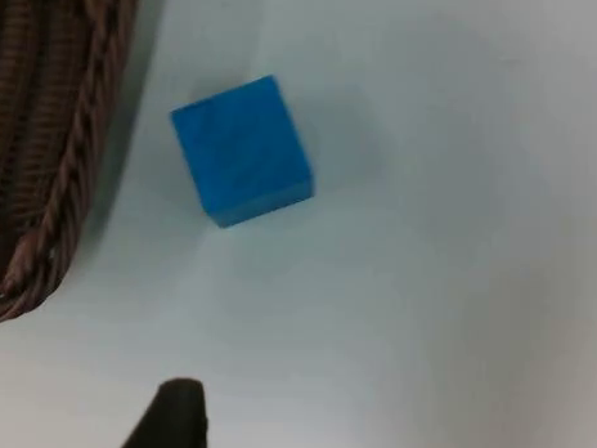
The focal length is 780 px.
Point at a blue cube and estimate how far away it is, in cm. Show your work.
Position in the image: (246, 157)
Edges: (191, 171), (297, 134)
Apparent span = √((297 − 191)² + (171 − 134)²) = 112 px
Physical span ≈ 4.8 cm
Distance from the camera = focal length × physical span ÷ apparent span = 780 × 4.8 ÷ 112 = 33.4 cm
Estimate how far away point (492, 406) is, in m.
0.355
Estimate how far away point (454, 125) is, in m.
0.379
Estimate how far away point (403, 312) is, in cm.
36.7
